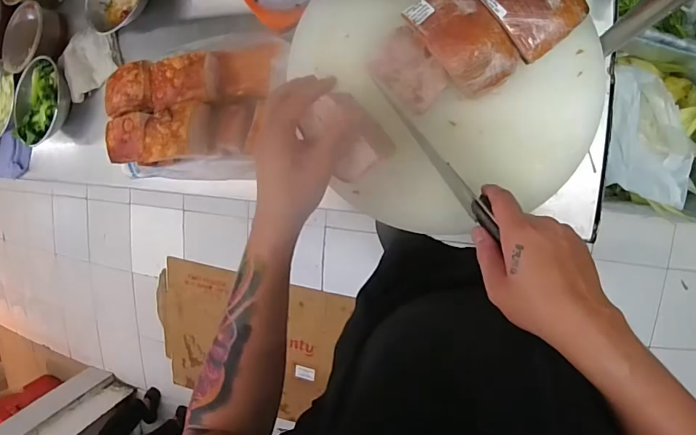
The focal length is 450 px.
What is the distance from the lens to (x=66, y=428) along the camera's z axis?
4.364 feet

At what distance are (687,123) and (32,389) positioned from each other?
2414 millimetres

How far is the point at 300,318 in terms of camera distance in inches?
61.42

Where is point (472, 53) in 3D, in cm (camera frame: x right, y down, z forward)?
(11.8, -16.2, 40.9)

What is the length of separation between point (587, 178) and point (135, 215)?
1651 mm

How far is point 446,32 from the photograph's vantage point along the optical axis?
409 mm

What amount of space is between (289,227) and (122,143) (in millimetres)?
343

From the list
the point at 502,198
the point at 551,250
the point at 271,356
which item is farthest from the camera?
the point at 271,356

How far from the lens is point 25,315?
1856 mm

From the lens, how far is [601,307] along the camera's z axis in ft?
0.994

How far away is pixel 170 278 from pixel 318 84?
144.4 centimetres

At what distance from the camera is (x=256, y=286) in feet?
1.384

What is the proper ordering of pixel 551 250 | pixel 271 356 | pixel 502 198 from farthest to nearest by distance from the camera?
1. pixel 271 356
2. pixel 502 198
3. pixel 551 250

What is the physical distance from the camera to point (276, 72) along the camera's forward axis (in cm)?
55.6

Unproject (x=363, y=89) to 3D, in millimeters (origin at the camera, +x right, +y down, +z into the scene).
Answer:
(15, -147, 503)

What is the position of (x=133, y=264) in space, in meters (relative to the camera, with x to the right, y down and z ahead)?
(-0.902, 0.183, 1.722)

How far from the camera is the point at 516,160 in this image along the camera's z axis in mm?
457

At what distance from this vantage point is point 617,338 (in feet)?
0.954

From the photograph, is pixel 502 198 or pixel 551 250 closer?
pixel 551 250

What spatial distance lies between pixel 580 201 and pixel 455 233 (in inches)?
7.75

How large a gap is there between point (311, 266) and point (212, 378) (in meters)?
1.106

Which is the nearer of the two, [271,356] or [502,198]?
[502,198]
